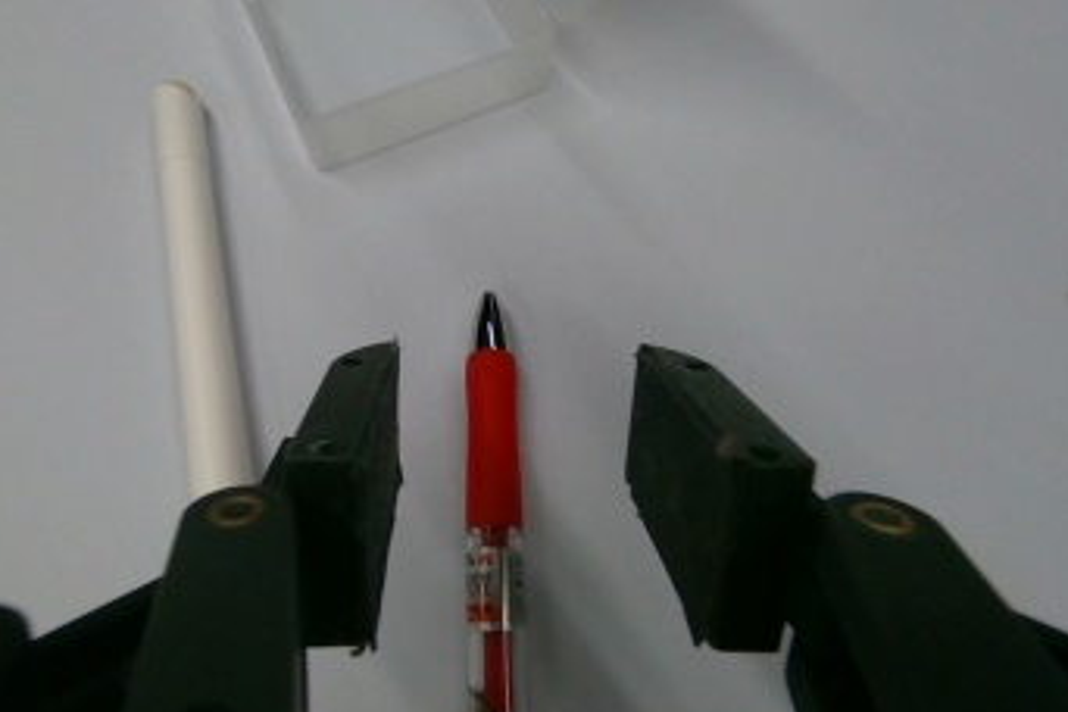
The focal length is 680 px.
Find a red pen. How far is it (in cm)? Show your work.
Pixel: (491, 376)
Edge pixels: (466, 507), (519, 507)
Size in pixels = 519 - 466 = 53 px
Physical size ≈ 1.1 cm
Depth = focal length · physical size / size in pixels = 680 · 1.1 / 53 = 14.1 cm
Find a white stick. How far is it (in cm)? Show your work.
Pixel: (198, 288)
Edge pixels: (173, 291), (226, 286)
Size in pixels = √((226 - 173)² + (291 - 286)²) = 53 px
Physical size ≈ 1.2 cm
Depth = focal length · physical size / size in pixels = 680 · 1.2 / 53 = 15.4 cm
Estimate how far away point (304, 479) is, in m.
0.072
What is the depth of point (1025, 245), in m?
0.169
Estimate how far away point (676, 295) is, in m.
0.167
